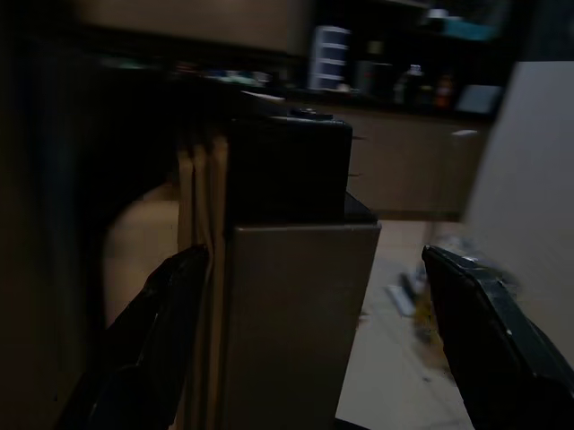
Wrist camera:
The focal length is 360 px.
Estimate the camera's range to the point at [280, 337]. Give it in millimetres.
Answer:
Depth: 127 mm.
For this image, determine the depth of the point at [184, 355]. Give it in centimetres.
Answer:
I'd estimate 8.6 cm.
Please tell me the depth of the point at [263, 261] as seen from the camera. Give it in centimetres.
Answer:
It's roughly 11.2 cm from the lens.
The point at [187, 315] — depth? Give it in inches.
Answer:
3.7 in.
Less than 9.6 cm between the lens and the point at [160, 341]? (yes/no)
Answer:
Yes
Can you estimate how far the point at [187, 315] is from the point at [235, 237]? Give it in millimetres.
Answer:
Somewhere around 26 mm.
